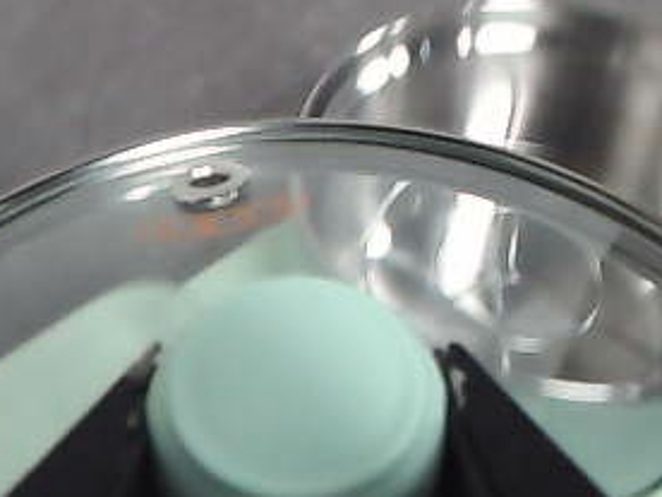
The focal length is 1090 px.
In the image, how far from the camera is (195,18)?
57.9 cm

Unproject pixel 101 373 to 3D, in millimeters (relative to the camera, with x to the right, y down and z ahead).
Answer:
(-36, 20, 175)

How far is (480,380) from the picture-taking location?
113 mm

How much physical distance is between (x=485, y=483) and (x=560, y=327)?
9.5 centimetres

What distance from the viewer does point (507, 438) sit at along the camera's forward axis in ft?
0.33

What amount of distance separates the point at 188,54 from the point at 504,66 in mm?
222

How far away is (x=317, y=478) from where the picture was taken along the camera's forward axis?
100 mm

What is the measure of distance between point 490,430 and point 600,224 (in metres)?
0.09

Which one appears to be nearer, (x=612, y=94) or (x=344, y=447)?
(x=344, y=447)

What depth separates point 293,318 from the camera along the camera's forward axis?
0.370ft

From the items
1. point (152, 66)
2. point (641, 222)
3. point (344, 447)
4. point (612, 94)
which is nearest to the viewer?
point (344, 447)

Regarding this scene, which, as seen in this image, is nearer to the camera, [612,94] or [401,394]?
[401,394]

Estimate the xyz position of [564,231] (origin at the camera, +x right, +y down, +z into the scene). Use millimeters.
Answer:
(38, -3, 180)

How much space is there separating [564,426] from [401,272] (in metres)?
0.04

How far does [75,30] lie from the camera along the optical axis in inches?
22.54

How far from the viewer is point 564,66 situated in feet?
1.29

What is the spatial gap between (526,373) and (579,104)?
228 millimetres

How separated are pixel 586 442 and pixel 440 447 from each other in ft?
0.31

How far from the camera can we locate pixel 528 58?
394 millimetres

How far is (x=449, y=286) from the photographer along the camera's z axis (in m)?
0.19

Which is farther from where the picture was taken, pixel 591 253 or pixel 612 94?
pixel 612 94

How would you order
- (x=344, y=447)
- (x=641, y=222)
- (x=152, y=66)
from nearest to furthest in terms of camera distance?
(x=344, y=447) < (x=641, y=222) < (x=152, y=66)

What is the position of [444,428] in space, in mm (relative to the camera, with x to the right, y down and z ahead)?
(10, 16, 103)
